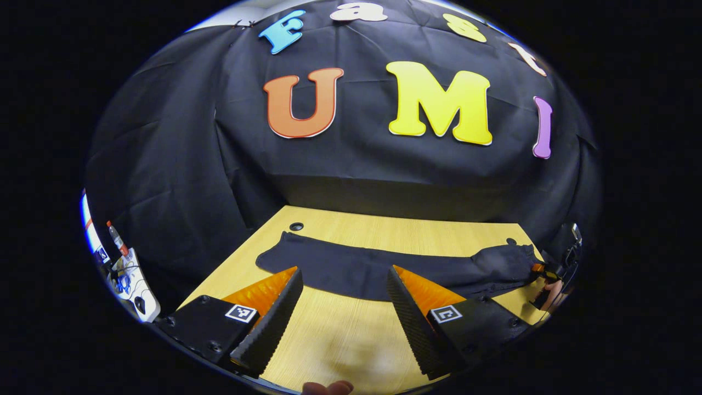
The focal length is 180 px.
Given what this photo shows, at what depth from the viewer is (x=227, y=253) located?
74.0 cm

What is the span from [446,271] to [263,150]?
2.664ft

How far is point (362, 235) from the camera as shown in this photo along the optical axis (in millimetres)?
611

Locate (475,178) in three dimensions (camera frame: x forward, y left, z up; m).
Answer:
(0.501, -0.444, 0.089)

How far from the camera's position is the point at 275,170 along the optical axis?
2.208 ft

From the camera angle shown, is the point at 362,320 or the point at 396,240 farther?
the point at 396,240

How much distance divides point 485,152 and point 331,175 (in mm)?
564

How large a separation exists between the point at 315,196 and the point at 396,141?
404mm

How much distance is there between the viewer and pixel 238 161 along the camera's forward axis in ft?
2.287

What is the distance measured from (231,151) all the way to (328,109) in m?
0.514

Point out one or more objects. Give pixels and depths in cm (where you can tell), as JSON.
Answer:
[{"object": "bottle", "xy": [114, 237]}, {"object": "wooden table", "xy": [356, 236], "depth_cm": 60.4}]

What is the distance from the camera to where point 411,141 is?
0.504 m

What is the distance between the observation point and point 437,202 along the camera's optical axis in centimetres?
60.6

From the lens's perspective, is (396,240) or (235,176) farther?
(235,176)

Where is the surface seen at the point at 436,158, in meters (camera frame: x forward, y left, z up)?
(0.508, -0.283, 0.155)

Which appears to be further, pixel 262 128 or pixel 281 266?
pixel 262 128

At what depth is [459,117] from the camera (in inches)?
16.42

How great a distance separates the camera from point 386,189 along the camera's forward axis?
0.615 m
